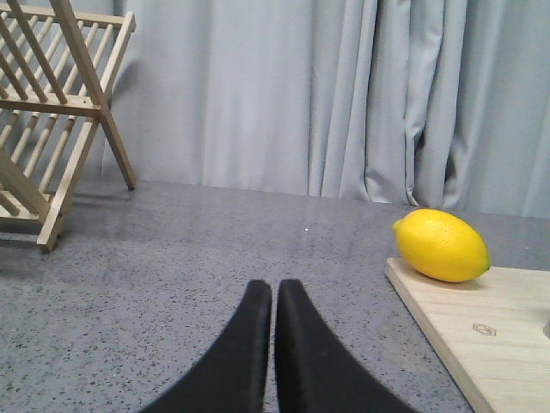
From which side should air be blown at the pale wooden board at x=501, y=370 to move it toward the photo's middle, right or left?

Right.

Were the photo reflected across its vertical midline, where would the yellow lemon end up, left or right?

Left.

